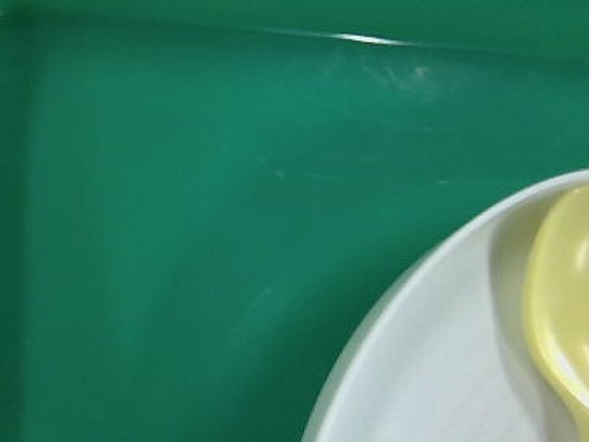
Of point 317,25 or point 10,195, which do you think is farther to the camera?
point 317,25

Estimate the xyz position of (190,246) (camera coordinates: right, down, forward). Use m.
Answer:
(-0.025, 0.006, 0.177)

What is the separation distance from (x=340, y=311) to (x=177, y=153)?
0.187 ft

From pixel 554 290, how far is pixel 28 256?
124 millimetres

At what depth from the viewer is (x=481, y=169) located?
8.03 inches

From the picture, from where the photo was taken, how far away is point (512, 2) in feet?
0.599

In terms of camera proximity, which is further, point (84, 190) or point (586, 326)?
point (586, 326)

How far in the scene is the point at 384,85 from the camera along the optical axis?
0.636 feet

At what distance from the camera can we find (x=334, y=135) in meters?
0.189

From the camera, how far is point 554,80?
21.2 centimetres

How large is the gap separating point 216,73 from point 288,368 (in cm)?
7.4

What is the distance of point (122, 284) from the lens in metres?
0.171

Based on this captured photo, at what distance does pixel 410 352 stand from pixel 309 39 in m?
0.079

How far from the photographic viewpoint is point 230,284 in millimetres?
180

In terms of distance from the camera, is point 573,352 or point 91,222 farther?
point 573,352

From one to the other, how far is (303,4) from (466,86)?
2.10 inches

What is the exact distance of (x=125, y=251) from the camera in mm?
172

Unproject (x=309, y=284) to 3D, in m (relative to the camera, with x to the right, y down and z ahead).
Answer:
(0.004, 0.016, 0.187)

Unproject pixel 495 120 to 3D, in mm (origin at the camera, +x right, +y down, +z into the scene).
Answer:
(53, -27, 205)

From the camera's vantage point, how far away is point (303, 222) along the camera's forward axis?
186 millimetres

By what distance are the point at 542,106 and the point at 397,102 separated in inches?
1.72
